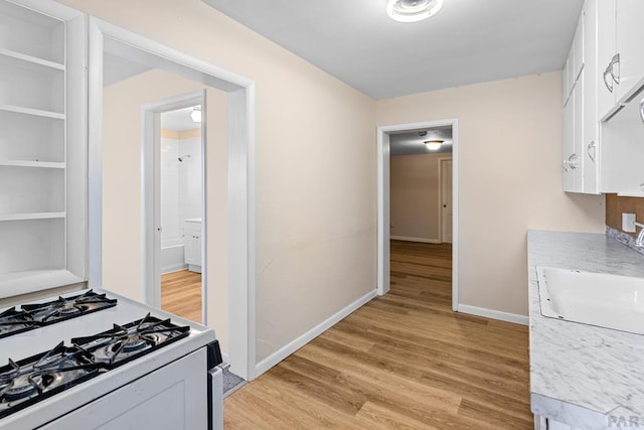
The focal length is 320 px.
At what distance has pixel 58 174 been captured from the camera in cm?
133

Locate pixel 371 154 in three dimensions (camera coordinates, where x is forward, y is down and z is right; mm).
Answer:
(3859, -725, 598)

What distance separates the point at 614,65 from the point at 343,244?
2.47 m

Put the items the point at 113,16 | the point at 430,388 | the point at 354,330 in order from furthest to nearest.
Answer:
the point at 354,330, the point at 430,388, the point at 113,16

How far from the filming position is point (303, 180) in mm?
2715

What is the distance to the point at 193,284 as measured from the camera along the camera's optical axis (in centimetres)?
453

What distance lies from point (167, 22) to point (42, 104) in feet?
2.46

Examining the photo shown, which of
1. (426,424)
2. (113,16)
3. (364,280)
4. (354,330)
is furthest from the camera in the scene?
(364,280)

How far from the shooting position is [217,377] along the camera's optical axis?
994mm

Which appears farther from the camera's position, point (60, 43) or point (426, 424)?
point (426, 424)

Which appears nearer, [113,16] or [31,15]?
[31,15]

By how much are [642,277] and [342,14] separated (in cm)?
209

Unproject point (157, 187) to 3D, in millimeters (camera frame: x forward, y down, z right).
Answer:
(3057, -259, -1565)

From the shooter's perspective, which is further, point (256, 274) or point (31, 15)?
point (256, 274)

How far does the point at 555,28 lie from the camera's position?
2.14 metres

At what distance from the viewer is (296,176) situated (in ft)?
8.63

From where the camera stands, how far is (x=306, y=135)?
274 centimetres

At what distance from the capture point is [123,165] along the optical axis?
3.12 meters

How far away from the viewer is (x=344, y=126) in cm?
331

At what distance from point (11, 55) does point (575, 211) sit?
388 centimetres

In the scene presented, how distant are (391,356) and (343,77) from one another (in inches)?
99.8

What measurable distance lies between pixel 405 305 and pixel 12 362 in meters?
3.46

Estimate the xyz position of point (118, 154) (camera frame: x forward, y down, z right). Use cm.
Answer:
(316, -59, -200)
